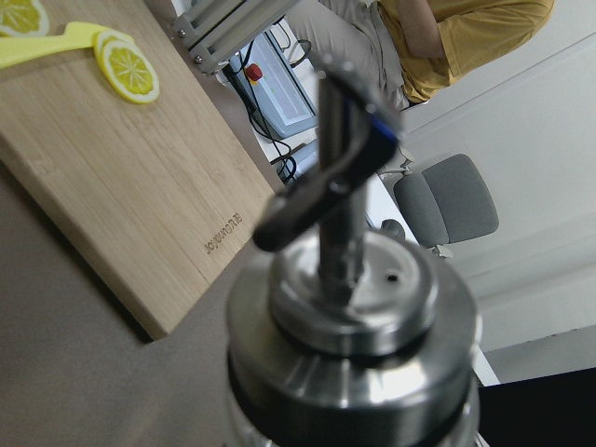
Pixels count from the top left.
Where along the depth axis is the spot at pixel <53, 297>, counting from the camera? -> approx. 10.6 inches
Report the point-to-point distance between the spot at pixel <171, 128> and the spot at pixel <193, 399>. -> approx. 9.3 inches
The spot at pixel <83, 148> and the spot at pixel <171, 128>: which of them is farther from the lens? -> the spot at pixel <171, 128>
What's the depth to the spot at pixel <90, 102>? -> approx. 13.2 inches
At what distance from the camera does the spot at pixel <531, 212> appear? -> approx. 91.3 inches
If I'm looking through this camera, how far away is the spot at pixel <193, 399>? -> approx. 12.7 inches
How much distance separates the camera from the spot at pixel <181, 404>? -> approx. 12.3 inches
